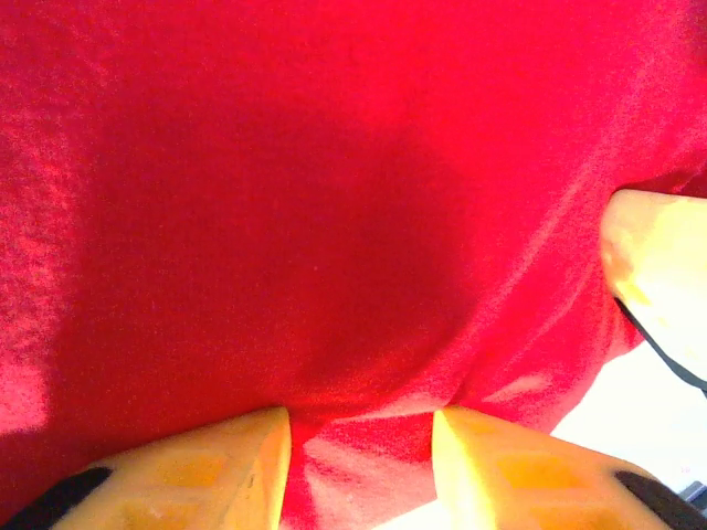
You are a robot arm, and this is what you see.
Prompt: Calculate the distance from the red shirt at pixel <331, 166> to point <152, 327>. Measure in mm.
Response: Straight line: 41 mm.

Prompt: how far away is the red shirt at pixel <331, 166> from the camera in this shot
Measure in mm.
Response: Looks like 77 mm.

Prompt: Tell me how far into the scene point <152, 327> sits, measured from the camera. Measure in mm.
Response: That's 71 mm.

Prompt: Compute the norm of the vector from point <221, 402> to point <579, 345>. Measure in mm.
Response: roughly 108 mm

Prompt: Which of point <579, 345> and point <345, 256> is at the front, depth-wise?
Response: That would be point <345, 256>.

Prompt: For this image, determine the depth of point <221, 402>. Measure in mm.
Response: It's about 80 mm away.

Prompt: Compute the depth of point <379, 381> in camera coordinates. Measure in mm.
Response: Somewhere near 95 mm.

